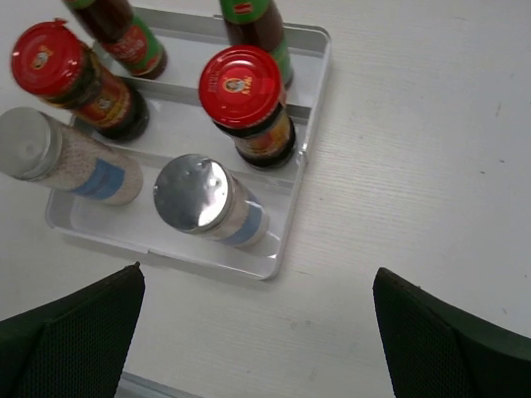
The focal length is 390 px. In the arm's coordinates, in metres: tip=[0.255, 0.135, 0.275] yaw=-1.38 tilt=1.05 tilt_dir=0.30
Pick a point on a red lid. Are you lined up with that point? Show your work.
Red lid: pixel (241, 81)
Going straight down, the gripper lands at: (314, 286)
Gap right in the picture ~ -0.043 m
Gap up in the picture ~ 0.154 m
Picture right, in the arm's axes = (cos(yaw), sin(yaw)) = (cos(-1.38), sin(-1.38)) = (0.190, -0.982)
Picture up, in the arm's axes = (-sin(yaw), cos(yaw)) = (0.982, 0.190)
Move = gap right * picture right + gap up * picture up = -0.043 * (0.190, -0.982) + 0.154 * (0.982, 0.190) = (0.143, 0.071) m
Goal = tip + move = (0.255, 0.135) + (0.143, 0.071) = (0.398, 0.206) m
Distance to move = sqrt(0.143**2 + 0.071**2) = 0.160 m
Lined up (within 0.02 m)? 0.160 >= 0.02, so no
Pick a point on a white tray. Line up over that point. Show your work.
White tray: pixel (180, 128)
Going straight down, the gripper lands at: (314, 286)
Gap right in the picture ~ -0.152 m
Gap up in the picture ~ 0.181 m
Picture right, in the arm's axes = (cos(yaw), sin(yaw)) = (cos(-1.38), sin(-1.38)) = (0.190, -0.982)
Picture up, in the arm's axes = (-sin(yaw), cos(yaw)) = (0.982, 0.190)
Move = gap right * picture right + gap up * picture up = -0.152 * (0.190, -0.982) + 0.181 * (0.982, 0.190) = (0.149, 0.184) m
Goal = tip + move = (0.255, 0.135) + (0.149, 0.184) = (0.404, 0.319) m
Distance to move = sqrt(0.149**2 + 0.184**2) = 0.237 m
Lined up to begin with (within 0.02 m)? 0.237 >= 0.02, so no
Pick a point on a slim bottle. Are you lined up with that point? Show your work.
Slim bottle: pixel (106, 14)
Going straight down, the gripper lands at: (314, 286)
Gap right in the picture ~ -0.178 m
Gap up in the picture ~ 0.245 m
Picture right, in the arm's axes = (cos(yaw), sin(yaw)) = (cos(-1.38), sin(-1.38)) = (0.190, -0.982)
Picture up, in the arm's axes = (-sin(yaw), cos(yaw)) = (0.982, 0.190)
Move = gap right * picture right + gap up * picture up = -0.178 * (0.190, -0.982) + 0.245 * (0.982, 0.190) = (0.207, 0.221) m
Goal = tip + move = (0.255, 0.135) + (0.207, 0.221) = (0.462, 0.356) m
Distance to move = sqrt(0.207**2 + 0.221**2) = 0.303 m
Lined up (within 0.02 m)? 0.303 >= 0.02, so no
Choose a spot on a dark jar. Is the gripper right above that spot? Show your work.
Dark jar: pixel (54, 68)
Going straight down, the gripper lands at: (314, 286)
Gap right in the picture ~ -0.205 m
Gap up in the picture ~ 0.179 m
Picture right, in the arm's axes = (cos(yaw), sin(yaw)) = (cos(-1.38), sin(-1.38)) = (0.190, -0.982)
Picture up, in the arm's axes = (-sin(yaw), cos(yaw)) = (0.982, 0.190)
Move = gap right * picture right + gap up * picture up = -0.205 * (0.190, -0.982) + 0.179 * (0.982, 0.190) = (0.137, 0.235) m
Goal = tip + move = (0.255, 0.135) + (0.137, 0.235) = (0.392, 0.370) m
Distance to move = sqrt(0.137**2 + 0.235**2) = 0.272 m
Lined up (within 0.02 m)? 0.272 >= 0.02, so no
